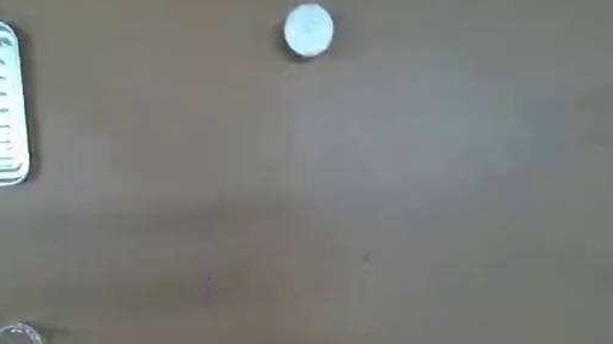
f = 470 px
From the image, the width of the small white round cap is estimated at 0.054 meters.
